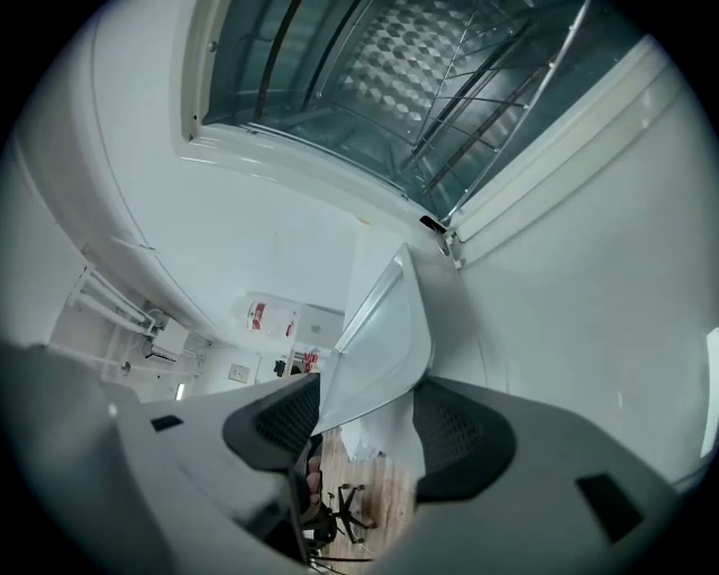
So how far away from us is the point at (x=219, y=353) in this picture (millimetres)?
3288
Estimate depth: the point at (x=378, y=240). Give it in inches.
15.2
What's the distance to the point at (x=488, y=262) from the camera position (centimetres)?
11.6
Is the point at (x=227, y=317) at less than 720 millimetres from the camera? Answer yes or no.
no
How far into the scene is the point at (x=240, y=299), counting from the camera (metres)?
1.109
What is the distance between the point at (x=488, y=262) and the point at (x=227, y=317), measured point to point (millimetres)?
2310
